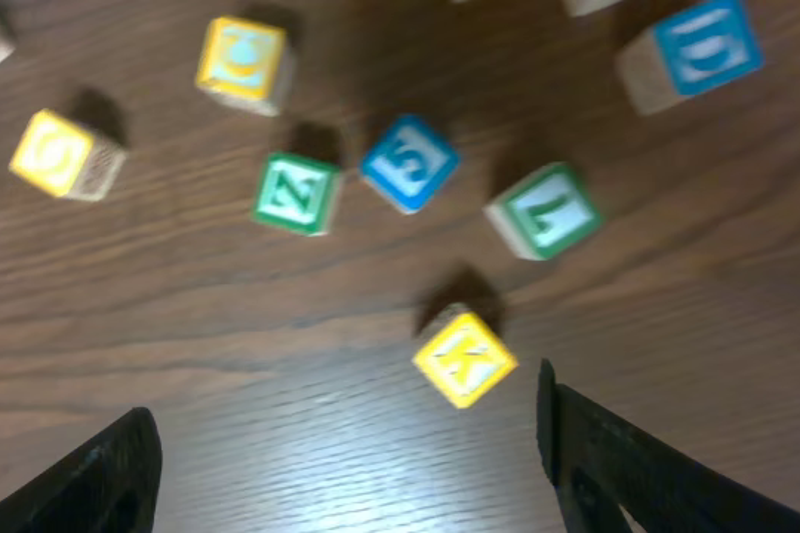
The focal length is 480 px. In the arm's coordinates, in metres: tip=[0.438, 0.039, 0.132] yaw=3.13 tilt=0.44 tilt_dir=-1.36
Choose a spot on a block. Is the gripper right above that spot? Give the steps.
Block: at (697, 51)
Spot straight below the gripper: (365, 336)
Offset right in the image ≈ 0.130 m
Offset up in the image ≈ 0.118 m
Image right, in the arm's axes = (cos(yaw), sin(yaw)) = (cos(3.13), sin(3.13)) = (-1.000, 0.012)
Image up, in the arm's axes = (-sin(yaw), cos(yaw)) = (-0.012, -1.000)
Move = offset right × image right + offset up × image up = 0.130 × (-1.000, 0.012) + 0.118 × (-0.012, -1.000) = (-0.131, -0.116) m
Goal = tip + move = (0.438, 0.039) + (-0.131, -0.116) = (0.307, -0.077) m
Length of the move = √((-0.131)² + (-0.116)²) = 0.175 m
Lined up (within 0.02 m)? 0.175 ≥ 0.02, so no
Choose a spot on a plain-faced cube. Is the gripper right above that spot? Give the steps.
Plain-faced cube: at (67, 160)
Spot straight below the gripper: (365, 336)
Offset right in the image ≈ -0.132 m
Offset up in the image ≈ 0.080 m
Image right, in the arm's axes = (cos(yaw), sin(yaw)) = (cos(3.13), sin(3.13)) = (-1.000, 0.012)
Image up, in the arm's axes = (-sin(yaw), cos(yaw)) = (-0.012, -1.000)
Move = offset right × image right + offset up × image up = -0.132 × (-1.000, 0.012) + 0.080 × (-0.012, -1.000) = (0.131, -0.082) m
Goal = tip + move = (0.438, 0.039) + (0.131, -0.082) = (0.569, -0.043) m
Length of the move = √(0.131² + (-0.082)²) = 0.155 m
Lined up (within 0.02 m)? 0.155 ≥ 0.02, so no
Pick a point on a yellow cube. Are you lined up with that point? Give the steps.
Yellow cube: at (465, 361)
Spot straight below the gripper: (365, 336)
Offset right in the image ≈ 0.043 m
Offset up in the image ≈ -0.006 m
Image right, in the arm's axes = (cos(yaw), sin(yaw)) = (cos(3.13), sin(3.13)) = (-1.000, 0.012)
Image up, in the arm's axes = (-sin(yaw), cos(yaw)) = (-0.012, -1.000)
Move = offset right × image right + offset up × image up = 0.043 × (-1.000, 0.012) + (-0.006) × (-0.012, -1.000) = (-0.043, 0.007) m
Goal = tip + move = (0.438, 0.039) + (-0.043, 0.007) = (0.395, 0.046) m
Length of the move = √((-0.043)² + 0.007²) = 0.044 m
Lined up (within 0.02 m)? 0.044 ≥ 0.02, so no
